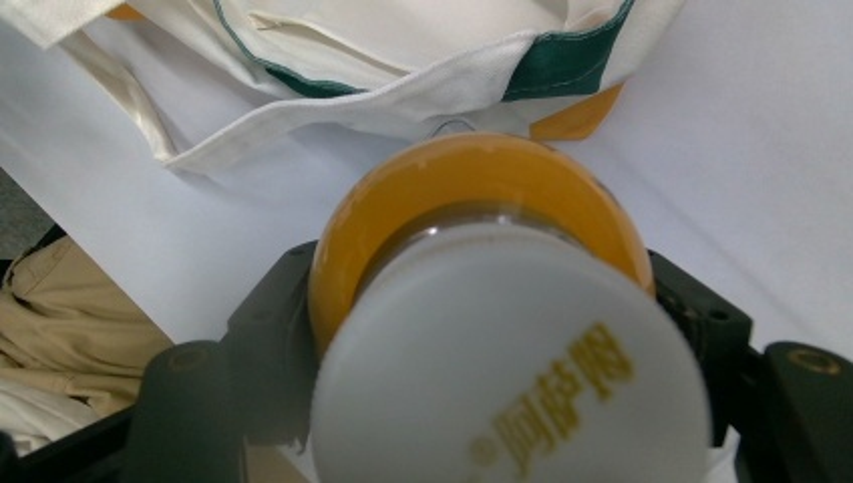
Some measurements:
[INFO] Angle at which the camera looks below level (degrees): 82
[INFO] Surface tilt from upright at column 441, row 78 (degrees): 47
